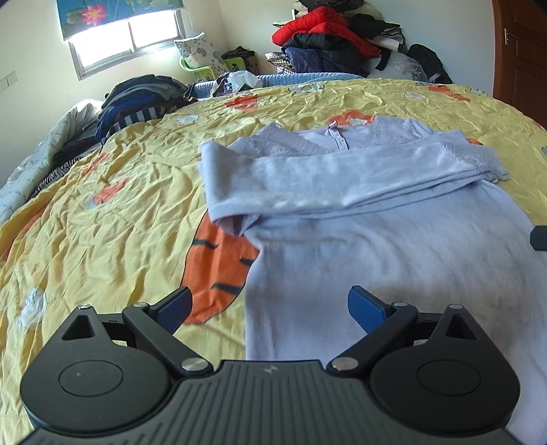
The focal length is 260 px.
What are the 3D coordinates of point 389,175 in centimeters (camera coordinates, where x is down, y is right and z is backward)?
(-5.5, 12.5, -24.4)

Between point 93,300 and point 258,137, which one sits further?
point 258,137

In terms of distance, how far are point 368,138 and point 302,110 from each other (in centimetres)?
19.9

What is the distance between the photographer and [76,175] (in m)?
0.499

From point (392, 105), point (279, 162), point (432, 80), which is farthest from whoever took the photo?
point (432, 80)

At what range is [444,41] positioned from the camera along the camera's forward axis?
1.196 m

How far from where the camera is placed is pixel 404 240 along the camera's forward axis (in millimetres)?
184

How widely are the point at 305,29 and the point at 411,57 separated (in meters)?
0.840

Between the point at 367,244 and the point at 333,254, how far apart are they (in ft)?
0.093

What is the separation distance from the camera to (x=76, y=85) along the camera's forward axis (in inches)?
50.96

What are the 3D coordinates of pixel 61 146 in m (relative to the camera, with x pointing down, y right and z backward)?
(-0.313, -0.810, -0.707)

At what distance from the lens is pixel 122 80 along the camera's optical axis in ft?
5.236

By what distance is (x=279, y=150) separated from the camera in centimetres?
32.2

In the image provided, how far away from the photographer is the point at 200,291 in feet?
0.611

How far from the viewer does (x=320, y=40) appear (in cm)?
118.3

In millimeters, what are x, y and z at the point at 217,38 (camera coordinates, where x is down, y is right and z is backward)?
(-2038, -564, -2164)

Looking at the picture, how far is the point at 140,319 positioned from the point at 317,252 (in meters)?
0.137

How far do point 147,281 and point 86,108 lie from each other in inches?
44.22

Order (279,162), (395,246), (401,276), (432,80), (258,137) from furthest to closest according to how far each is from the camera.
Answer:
1. (432,80)
2. (258,137)
3. (279,162)
4. (395,246)
5. (401,276)

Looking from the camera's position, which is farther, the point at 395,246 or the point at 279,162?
the point at 279,162

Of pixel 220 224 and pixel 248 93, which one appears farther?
pixel 248 93

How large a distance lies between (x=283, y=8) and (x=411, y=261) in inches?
101.00

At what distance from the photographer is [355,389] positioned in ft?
0.155
